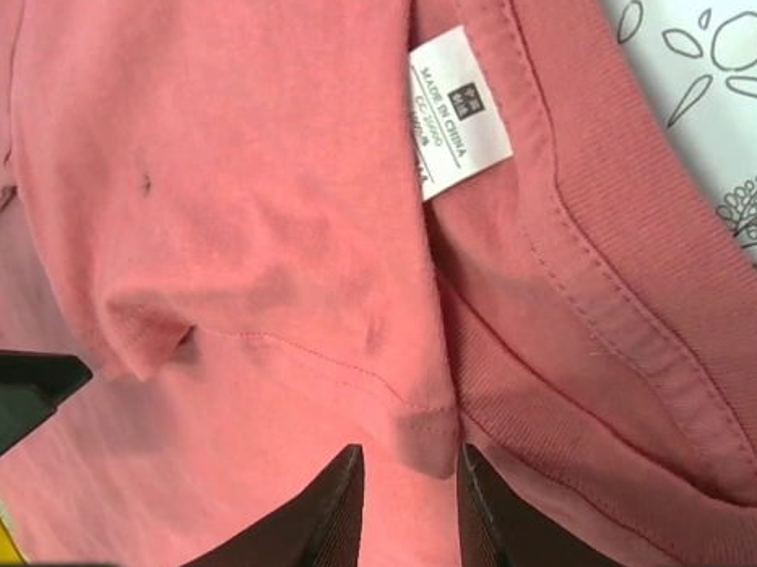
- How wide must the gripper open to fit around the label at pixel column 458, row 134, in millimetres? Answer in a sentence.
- From the image, the width of the label at pixel column 458, row 134 is estimated at 16 millimetres.
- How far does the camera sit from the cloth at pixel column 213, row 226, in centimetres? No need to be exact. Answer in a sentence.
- From the viewpoint of this photo, the cloth at pixel column 213, row 226 is 18 centimetres away.
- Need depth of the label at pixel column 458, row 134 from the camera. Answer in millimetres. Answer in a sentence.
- The depth of the label at pixel column 458, row 134 is 121 millimetres.
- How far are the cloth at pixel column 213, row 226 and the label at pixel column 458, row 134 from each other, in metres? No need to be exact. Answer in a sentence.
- The actual distance between the cloth at pixel column 213, row 226 and the label at pixel column 458, row 134 is close to 0.09 metres.
